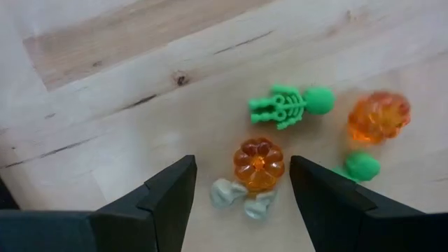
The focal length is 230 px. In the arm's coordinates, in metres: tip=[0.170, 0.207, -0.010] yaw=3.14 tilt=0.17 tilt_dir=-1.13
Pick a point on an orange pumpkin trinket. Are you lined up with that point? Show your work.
Orange pumpkin trinket: at (258, 163)
Where the gripper would land: (246, 167)
Offset right in the picture ≈ 0.006 m
Offset up in the picture ≈ 0.003 m
Picture right, in the arm's axes = (cos(yaw), sin(yaw)) = (cos(3.14), sin(3.14)) = (-1.000, 0.002)
Picture up, in the arm's axes = (-sin(yaw), cos(yaw)) = (-0.002, -1.000)
Move = offset right × picture right + offset up × picture up = 0.006 × (-1.000, 0.002) + 0.003 × (-0.002, -1.000) = (-0.006, -0.003) m
Target = tip + move = (0.170, 0.207) + (-0.006, -0.003) = (0.164, 0.204) m
Length of the move = √((-0.006)² + (-0.003)²) = 0.007 m
Lined up (within 0.02 m)? 0.007 < 0.02, so yes
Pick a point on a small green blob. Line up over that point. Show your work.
Small green blob: at (362, 166)
Where the gripper would land: (246, 167)
Offset right in the picture ≈ 0.053 m
Offset up in the picture ≈ 0.003 m
Picture right, in the arm's axes = (cos(yaw), sin(yaw)) = (cos(3.14), sin(3.14)) = (-1.000, 0.002)
Picture up, in the arm's axes = (-sin(yaw), cos(yaw)) = (-0.002, -1.000)
Move = offset right × picture right + offset up × picture up = 0.053 × (-1.000, 0.002) + 0.003 × (-0.002, -1.000) = (-0.053, -0.003) m
Target = tip + move = (0.170, 0.207) + (-0.053, -0.003) = (0.117, 0.204) m
Length of the move = √((-0.053)² + (-0.003)²) = 0.053 m
Lined up to begin with (within 0.02 m)? 0.053 ≥ 0.02, so no
